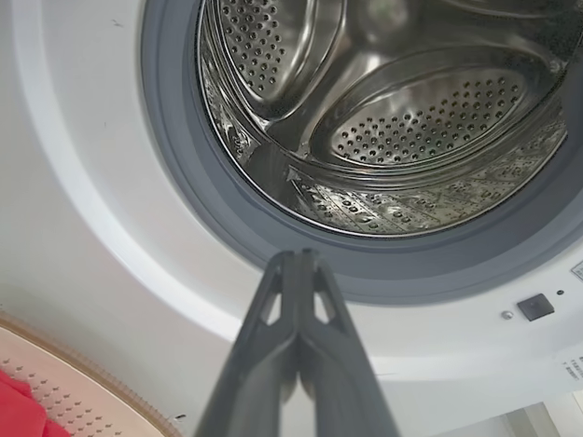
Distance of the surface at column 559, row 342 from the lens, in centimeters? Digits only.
37.5
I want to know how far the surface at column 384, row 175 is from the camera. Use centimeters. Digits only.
76.6
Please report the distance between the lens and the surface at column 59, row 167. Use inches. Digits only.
14.5
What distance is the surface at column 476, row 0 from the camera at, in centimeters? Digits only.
60.4
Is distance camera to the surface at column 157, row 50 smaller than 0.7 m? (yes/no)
Yes
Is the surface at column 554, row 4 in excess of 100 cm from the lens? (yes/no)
No
